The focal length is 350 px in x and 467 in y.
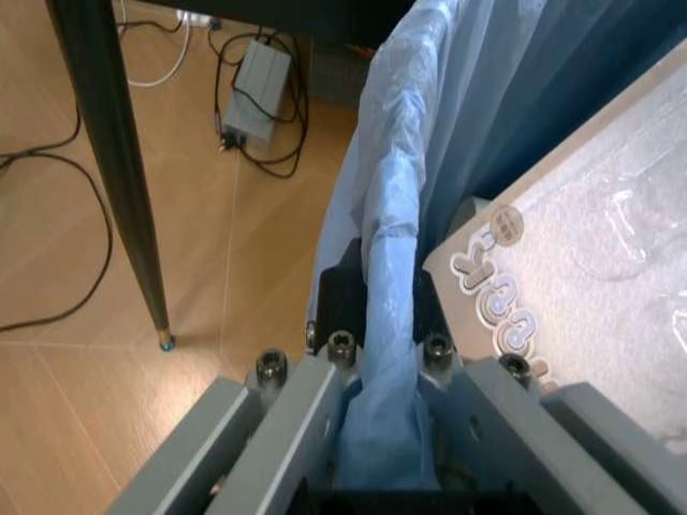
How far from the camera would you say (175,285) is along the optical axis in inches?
31.18

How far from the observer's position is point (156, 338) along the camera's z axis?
74.9cm

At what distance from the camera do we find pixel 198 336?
2.533 ft

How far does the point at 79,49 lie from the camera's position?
0.876 feet

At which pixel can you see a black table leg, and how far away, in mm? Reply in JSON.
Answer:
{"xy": [113, 162], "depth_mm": 356}

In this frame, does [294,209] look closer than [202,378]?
No

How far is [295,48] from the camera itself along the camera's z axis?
1.060m

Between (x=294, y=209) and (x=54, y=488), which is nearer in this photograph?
(x=54, y=488)

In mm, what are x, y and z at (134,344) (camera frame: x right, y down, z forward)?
(-441, 132, 735)

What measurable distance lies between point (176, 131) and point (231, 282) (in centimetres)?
34.6

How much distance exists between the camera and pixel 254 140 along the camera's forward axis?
928 millimetres

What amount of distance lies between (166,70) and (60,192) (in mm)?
357

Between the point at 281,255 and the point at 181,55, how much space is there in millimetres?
529

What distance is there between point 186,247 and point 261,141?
0.926 feet

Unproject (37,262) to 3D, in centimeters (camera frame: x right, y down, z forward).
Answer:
(-65.2, 0.1, 73.6)

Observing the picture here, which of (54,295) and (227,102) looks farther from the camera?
(227,102)

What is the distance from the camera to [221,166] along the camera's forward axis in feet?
2.965

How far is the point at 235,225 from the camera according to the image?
0.867 m

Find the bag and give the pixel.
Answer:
(389, 323)
